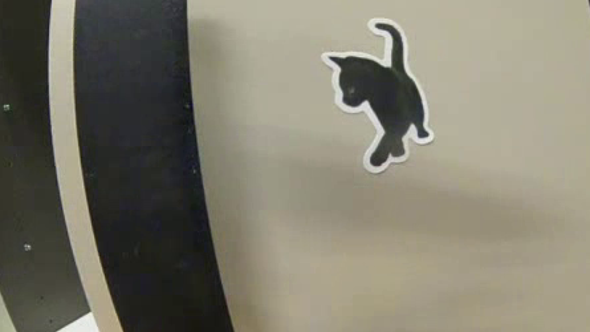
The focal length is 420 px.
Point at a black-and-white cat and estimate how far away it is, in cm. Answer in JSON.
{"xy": [379, 88], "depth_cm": 14.5}
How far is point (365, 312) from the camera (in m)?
0.148
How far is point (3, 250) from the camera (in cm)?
31.0
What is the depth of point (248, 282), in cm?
14.0
